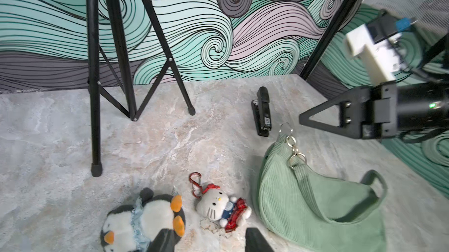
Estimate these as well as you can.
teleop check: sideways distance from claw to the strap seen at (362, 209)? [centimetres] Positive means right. 30.6
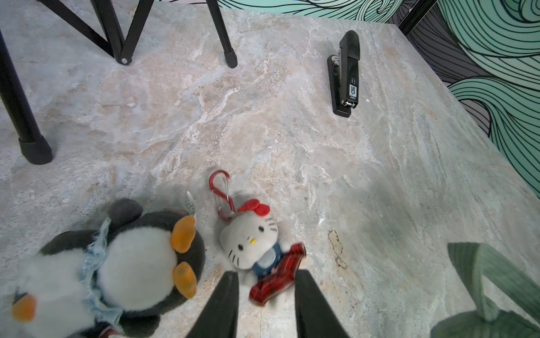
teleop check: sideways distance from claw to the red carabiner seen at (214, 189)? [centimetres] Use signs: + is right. -6.2
